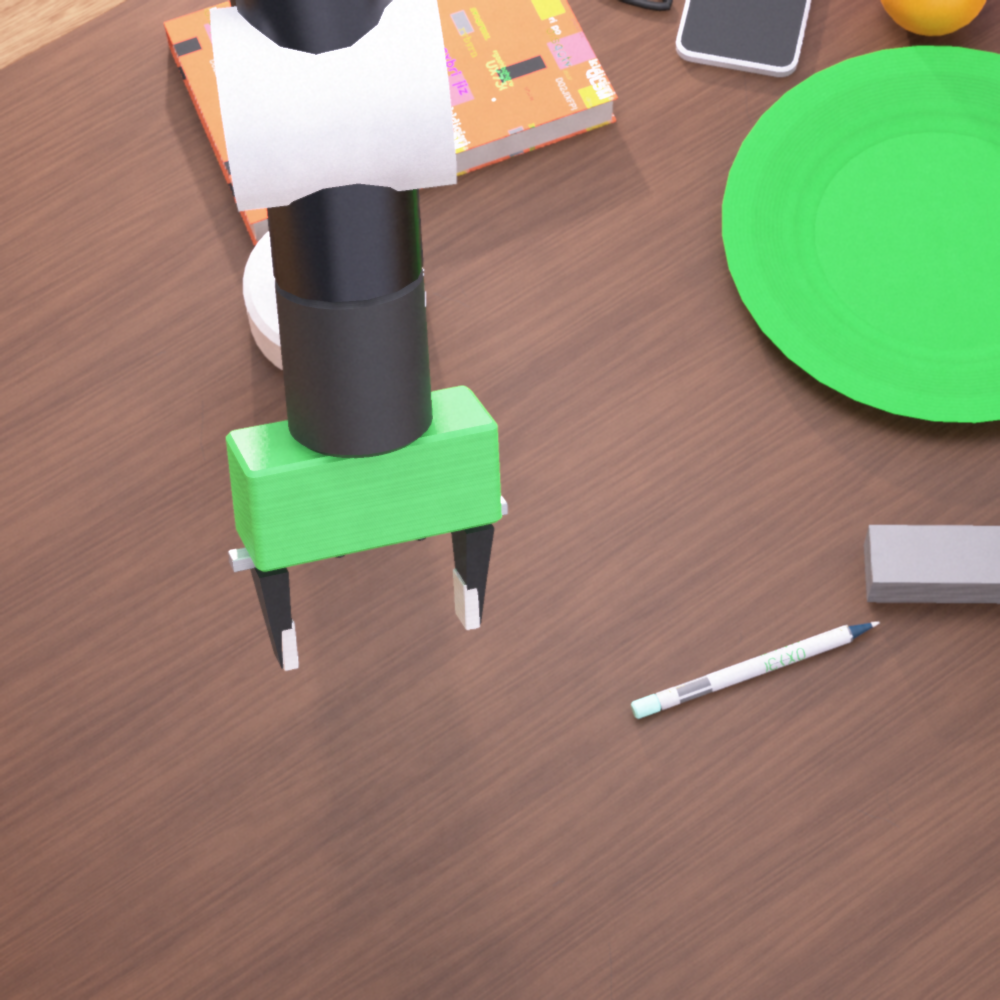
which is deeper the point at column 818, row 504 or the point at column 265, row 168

the point at column 818, row 504

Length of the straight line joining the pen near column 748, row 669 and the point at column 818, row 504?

0.11 m

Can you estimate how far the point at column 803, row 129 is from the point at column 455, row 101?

0.20 m

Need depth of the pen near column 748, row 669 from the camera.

1.24 m

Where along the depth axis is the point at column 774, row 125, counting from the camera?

1.39 m

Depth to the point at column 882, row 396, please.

1.31 m

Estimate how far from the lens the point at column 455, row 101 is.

1.39 m

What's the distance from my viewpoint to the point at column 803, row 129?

1.39 m

